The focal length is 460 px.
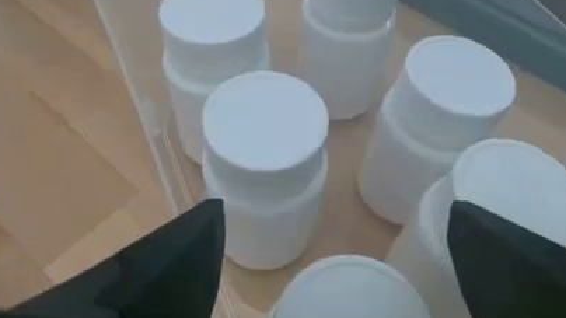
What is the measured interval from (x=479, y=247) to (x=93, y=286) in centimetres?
7.0

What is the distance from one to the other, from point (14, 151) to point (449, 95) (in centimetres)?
18.3

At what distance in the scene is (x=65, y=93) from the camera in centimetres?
22.3

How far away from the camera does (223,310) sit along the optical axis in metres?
0.170

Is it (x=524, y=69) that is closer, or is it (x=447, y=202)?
(x=447, y=202)

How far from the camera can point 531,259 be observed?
7.3 cm

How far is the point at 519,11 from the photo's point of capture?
0.246 meters

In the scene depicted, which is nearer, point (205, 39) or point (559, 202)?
point (559, 202)

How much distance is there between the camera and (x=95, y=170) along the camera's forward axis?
200mm

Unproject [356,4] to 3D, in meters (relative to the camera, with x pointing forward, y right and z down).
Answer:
(0.167, 0.027, -0.057)

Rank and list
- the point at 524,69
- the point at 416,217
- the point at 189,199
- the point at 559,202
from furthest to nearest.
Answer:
the point at 524,69 → the point at 189,199 → the point at 416,217 → the point at 559,202

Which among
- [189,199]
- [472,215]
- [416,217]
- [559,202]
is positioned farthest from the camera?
[189,199]

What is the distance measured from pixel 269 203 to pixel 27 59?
171mm

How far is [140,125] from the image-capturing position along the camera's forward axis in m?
0.215

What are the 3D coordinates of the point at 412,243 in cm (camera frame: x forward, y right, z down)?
(13.8, 4.0, 2.6)

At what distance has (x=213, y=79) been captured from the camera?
0.160 metres

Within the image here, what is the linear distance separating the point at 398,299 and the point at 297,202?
46 mm

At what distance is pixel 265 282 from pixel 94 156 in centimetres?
9.5

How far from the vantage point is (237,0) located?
6.24 inches

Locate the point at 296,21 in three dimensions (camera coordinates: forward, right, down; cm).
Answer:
(26.3, 0.8, -8.0)

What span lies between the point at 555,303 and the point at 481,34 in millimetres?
228

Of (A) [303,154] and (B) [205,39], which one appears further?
(B) [205,39]

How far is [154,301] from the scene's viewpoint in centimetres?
6.9
